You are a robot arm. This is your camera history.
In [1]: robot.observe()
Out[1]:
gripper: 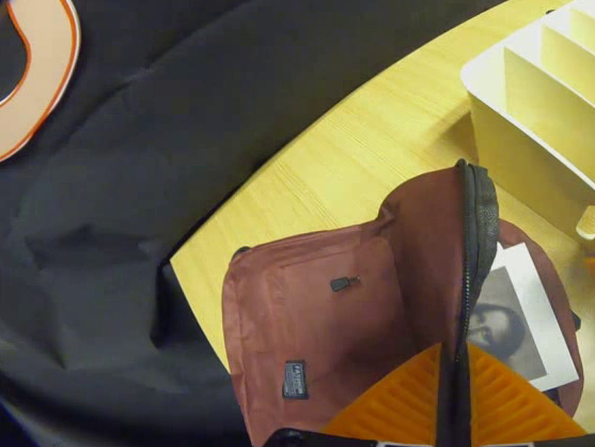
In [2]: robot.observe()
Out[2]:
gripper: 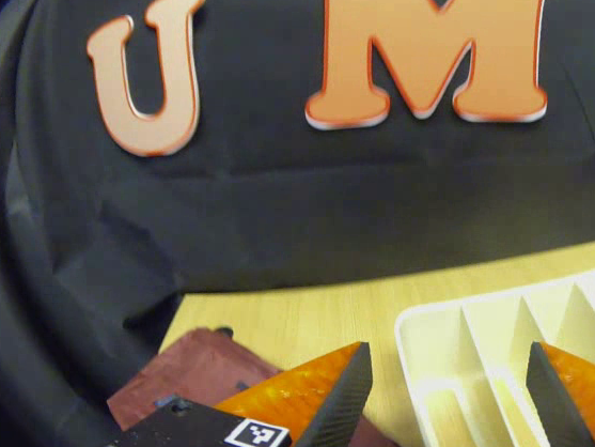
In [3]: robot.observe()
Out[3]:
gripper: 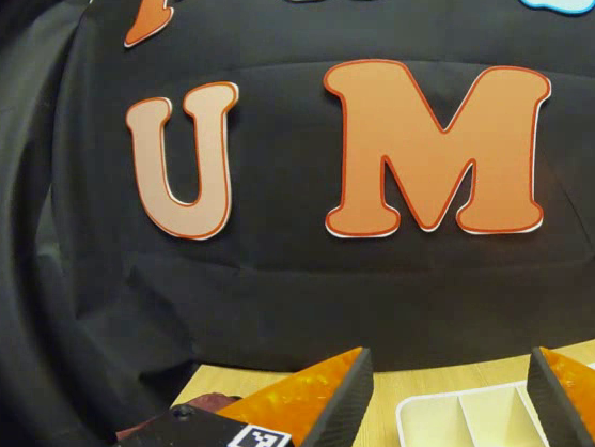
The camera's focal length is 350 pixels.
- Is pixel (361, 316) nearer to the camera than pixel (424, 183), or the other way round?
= pixel (424, 183)
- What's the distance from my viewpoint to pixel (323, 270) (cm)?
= 58.7
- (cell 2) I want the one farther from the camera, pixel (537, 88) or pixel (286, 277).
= pixel (286, 277)
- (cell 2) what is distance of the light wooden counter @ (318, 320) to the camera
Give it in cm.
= 62.0
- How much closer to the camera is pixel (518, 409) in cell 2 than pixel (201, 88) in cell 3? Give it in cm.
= 24.2
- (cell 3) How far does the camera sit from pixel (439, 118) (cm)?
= 45.6
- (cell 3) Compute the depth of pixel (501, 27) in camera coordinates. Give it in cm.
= 38.8
